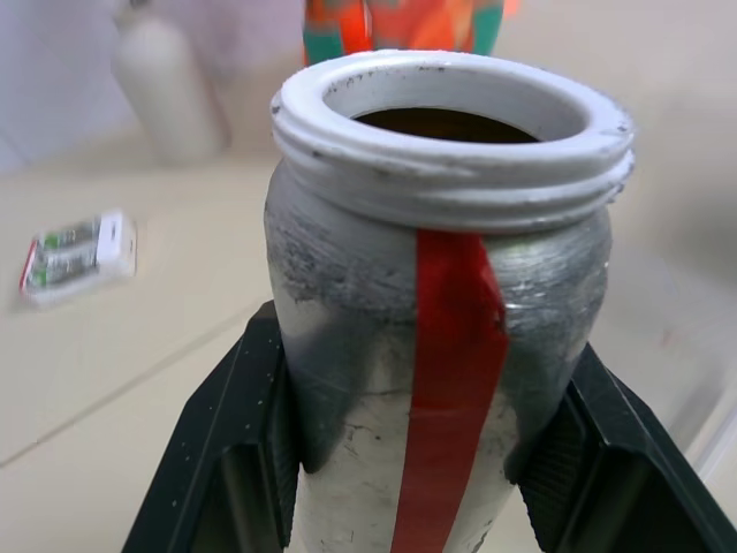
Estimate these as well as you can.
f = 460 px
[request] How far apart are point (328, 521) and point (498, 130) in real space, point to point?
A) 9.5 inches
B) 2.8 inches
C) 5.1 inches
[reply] B
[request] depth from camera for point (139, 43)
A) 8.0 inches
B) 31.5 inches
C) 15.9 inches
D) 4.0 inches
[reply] C
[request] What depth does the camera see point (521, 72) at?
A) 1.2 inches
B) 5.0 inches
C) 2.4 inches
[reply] C
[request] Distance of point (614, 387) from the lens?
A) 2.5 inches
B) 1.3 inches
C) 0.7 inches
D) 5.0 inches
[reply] A
